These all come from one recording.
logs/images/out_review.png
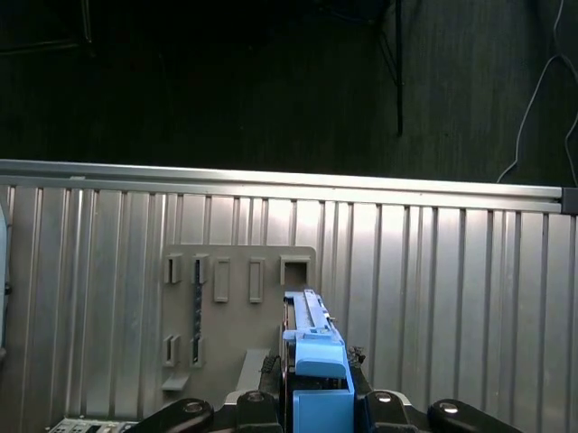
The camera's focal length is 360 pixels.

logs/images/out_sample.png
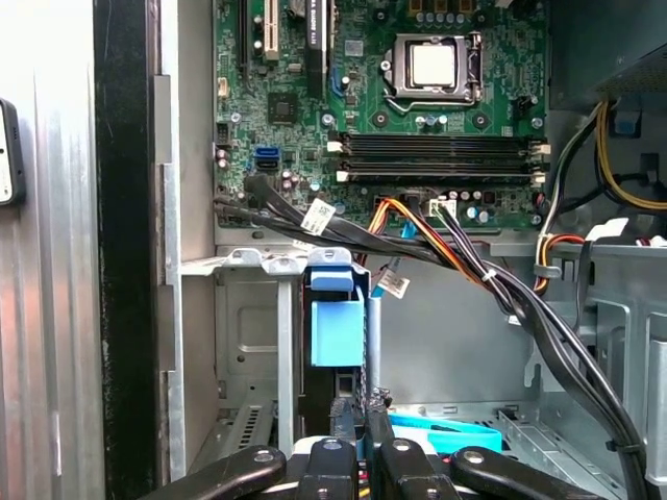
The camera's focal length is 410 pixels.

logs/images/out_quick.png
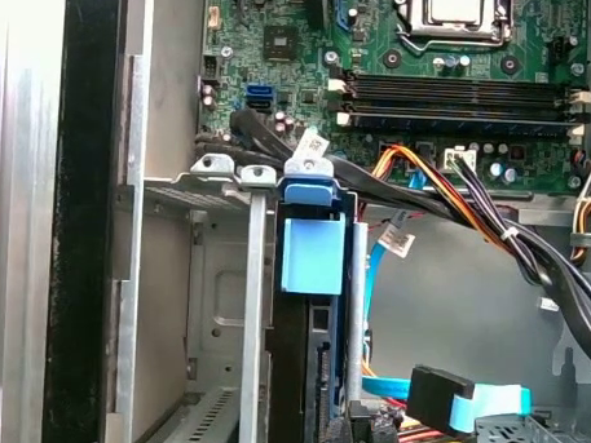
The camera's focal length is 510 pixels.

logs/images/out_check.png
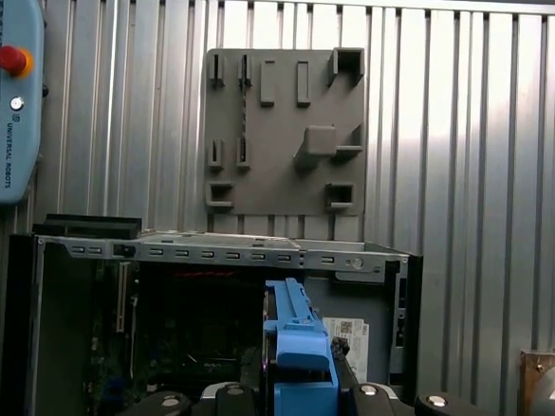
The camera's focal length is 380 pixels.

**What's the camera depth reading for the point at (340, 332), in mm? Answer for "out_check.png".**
That's 335 millimetres.

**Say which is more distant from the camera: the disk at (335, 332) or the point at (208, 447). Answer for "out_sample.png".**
That would be the point at (208, 447).

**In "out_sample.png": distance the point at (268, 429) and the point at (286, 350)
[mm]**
approx 132 millimetres

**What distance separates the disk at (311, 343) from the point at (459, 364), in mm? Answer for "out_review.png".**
About 446 millimetres.

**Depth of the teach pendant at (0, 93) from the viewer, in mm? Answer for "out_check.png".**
Looks like 450 millimetres.

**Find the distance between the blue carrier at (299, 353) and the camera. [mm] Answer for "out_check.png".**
Roughly 125 millimetres.

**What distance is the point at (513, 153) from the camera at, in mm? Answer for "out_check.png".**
503 millimetres.

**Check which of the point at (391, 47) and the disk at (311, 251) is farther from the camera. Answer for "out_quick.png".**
The point at (391, 47) is the more distant one.

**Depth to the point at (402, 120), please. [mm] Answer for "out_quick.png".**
Depth: 295 millimetres.

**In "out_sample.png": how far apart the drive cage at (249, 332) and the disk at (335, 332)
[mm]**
The distance is about 167 millimetres.

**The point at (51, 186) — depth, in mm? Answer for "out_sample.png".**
I'd estimate 306 millimetres.

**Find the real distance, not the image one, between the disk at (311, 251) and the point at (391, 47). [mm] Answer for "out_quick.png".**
It comes to 195 millimetres.

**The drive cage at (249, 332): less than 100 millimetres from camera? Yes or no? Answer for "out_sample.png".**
No.

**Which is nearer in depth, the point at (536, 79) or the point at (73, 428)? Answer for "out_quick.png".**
The point at (73, 428) is in front.

